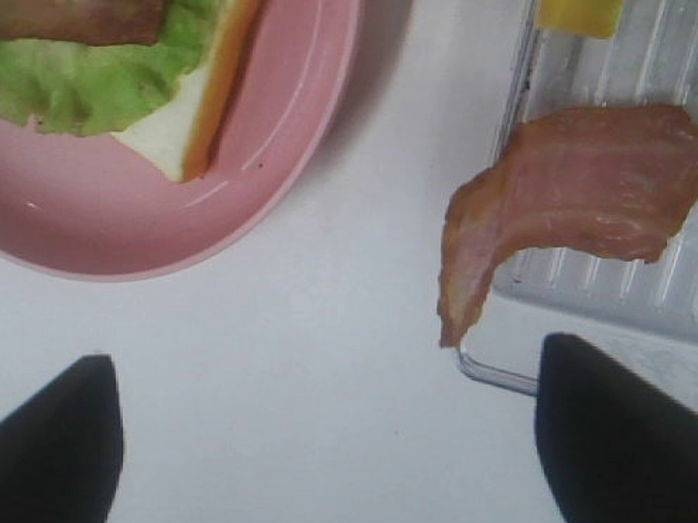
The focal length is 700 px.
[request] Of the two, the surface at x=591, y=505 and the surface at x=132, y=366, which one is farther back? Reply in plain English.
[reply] Comparing how far the surface at x=591, y=505 and the surface at x=132, y=366 are from the camera, the farther is the surface at x=132, y=366.
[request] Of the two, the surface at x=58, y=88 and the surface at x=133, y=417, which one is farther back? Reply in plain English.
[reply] Comparing how far the surface at x=58, y=88 and the surface at x=133, y=417 are from the camera, the farther is the surface at x=133, y=417.
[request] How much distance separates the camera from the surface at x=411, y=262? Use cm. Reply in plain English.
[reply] The depth of the surface at x=411, y=262 is 26 centimetres.
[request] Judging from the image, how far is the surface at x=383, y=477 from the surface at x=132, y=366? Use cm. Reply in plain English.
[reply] The estimated distance from the surface at x=132, y=366 to the surface at x=383, y=477 is 11 centimetres.
